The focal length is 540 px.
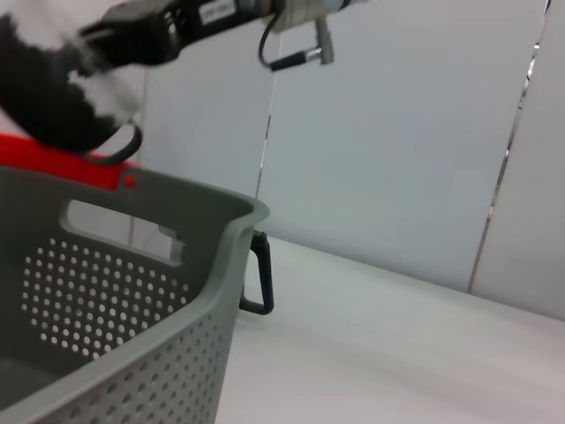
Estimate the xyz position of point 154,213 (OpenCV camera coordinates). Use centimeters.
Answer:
(-8.7, -0.2, 38.6)

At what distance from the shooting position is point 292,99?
913 millimetres

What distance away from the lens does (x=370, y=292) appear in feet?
2.52

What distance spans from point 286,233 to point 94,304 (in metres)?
0.57

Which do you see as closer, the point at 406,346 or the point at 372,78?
the point at 406,346

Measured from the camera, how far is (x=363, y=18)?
0.85 m

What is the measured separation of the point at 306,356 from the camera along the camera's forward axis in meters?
0.55

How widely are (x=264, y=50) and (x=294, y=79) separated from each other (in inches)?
2.89

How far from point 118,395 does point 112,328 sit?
0.20m

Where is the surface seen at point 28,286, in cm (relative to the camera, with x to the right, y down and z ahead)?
(-19.7, 5.6, 43.1)

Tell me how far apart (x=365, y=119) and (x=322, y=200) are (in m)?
0.15

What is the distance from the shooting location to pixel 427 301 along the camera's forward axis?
77.4cm

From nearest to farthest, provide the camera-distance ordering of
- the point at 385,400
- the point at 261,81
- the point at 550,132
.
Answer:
1. the point at 385,400
2. the point at 550,132
3. the point at 261,81

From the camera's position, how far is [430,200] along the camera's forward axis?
859 mm

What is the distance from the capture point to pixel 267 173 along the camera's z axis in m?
0.96

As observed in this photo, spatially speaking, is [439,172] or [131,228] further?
[439,172]

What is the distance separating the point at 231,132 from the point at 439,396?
57.8 cm

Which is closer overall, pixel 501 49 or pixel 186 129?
pixel 501 49

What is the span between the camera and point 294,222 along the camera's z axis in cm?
95.4

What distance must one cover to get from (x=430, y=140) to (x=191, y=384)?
2.165 feet

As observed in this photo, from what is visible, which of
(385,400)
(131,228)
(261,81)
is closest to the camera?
(385,400)

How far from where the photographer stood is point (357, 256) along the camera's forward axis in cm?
91.8

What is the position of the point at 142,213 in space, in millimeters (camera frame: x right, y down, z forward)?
(-97, -2, 390)
